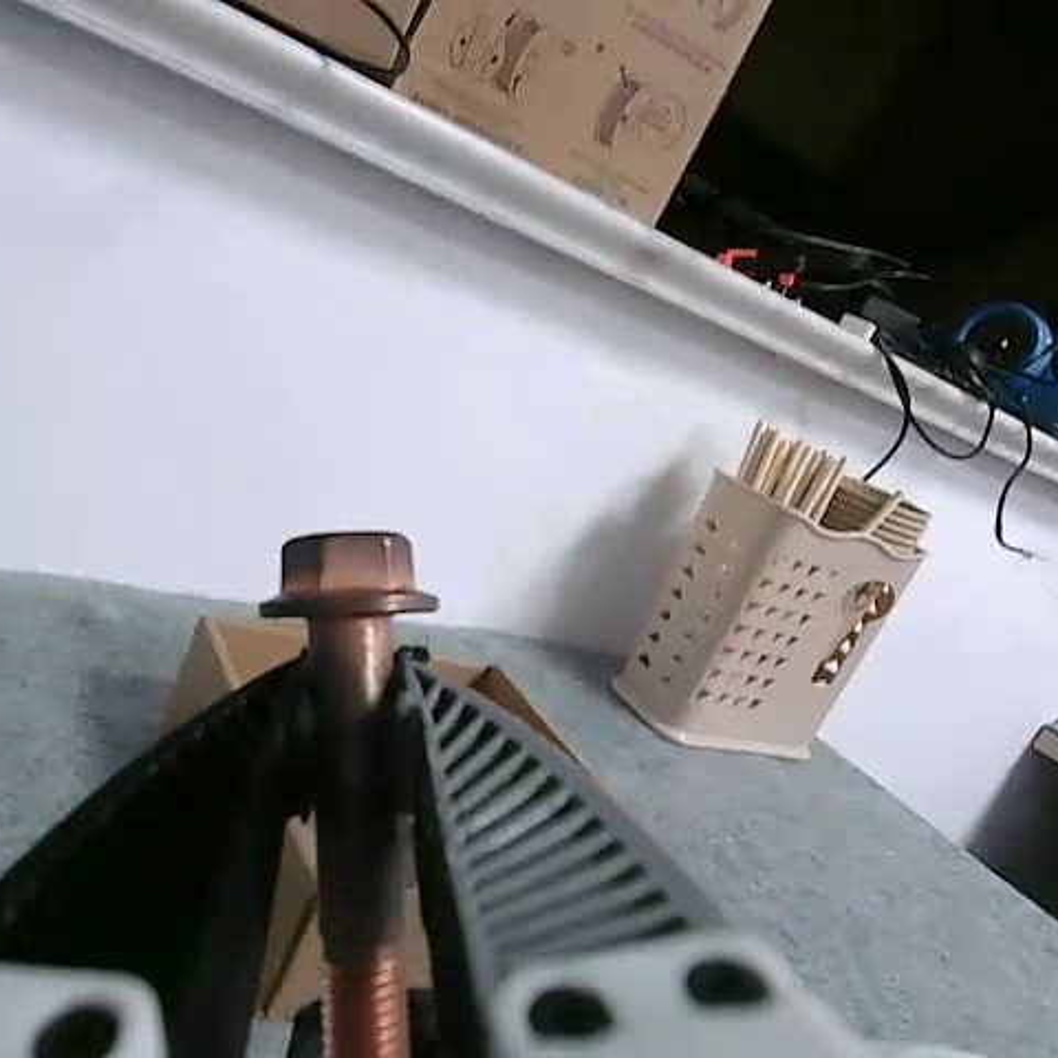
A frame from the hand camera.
After a pan to centre the copper bolt at <347, 583> that stops halfway, on which side of centre does the copper bolt at <347, 583> remain, left or right?
Left.

A hand reaching in from which edge of the photo is less likely to knock the copper bolt at <347, 583>, right or left?
Right.

Does hugging the left side of the frame give more or less clearance from the cream perforated holder at <772, 607> than hugging the right side?
More.

